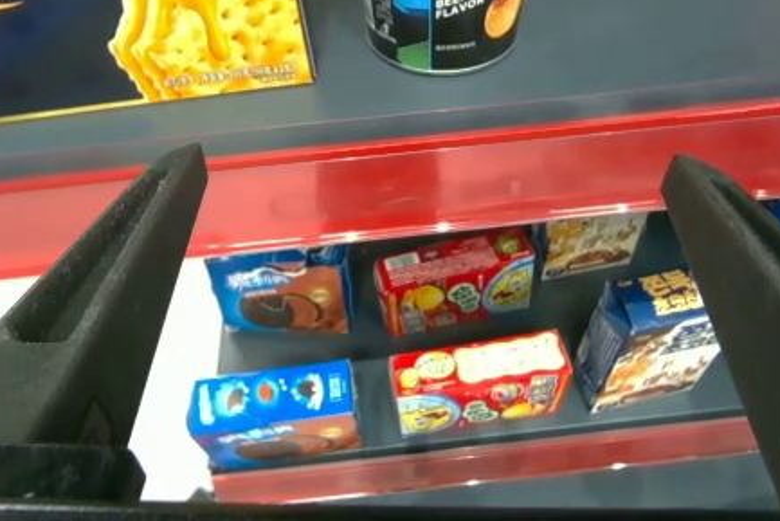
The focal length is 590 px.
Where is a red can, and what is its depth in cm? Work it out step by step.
Location: (462, 280)
Opposite edges: (380, 298), (533, 264)
Span in pixels = sqrt((533 - 380)^2 + (298 - 264)^2) = 157 px
Real span: about 16.2 cm
Distance = focal length * real span / span in pixels = 590 * 16.2 / 157 = 60.9 cm
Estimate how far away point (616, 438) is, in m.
0.566
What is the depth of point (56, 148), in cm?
25.4
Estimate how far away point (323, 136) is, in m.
0.256
